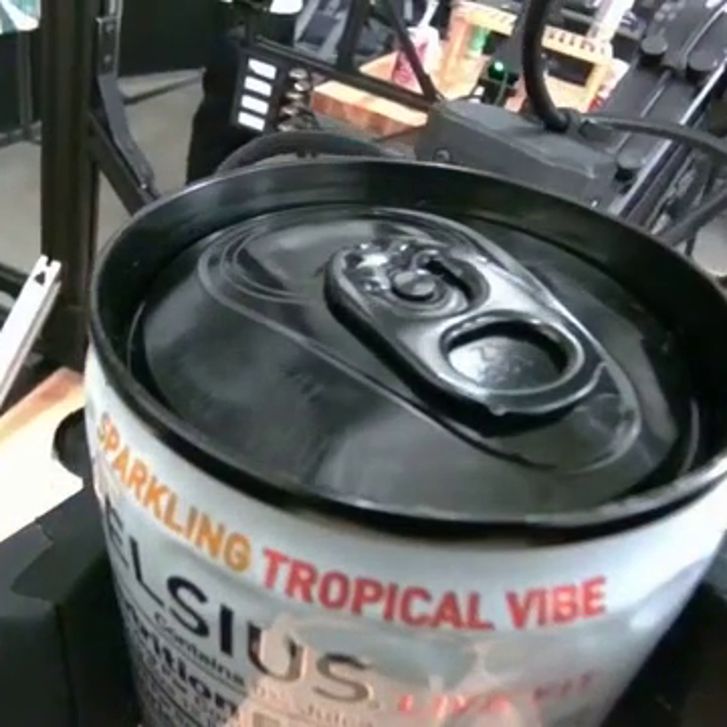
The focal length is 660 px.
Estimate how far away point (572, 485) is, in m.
0.058
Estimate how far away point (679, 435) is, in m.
0.067
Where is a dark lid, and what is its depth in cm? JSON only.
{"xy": [417, 364], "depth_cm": 6.4}
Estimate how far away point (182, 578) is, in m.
0.055
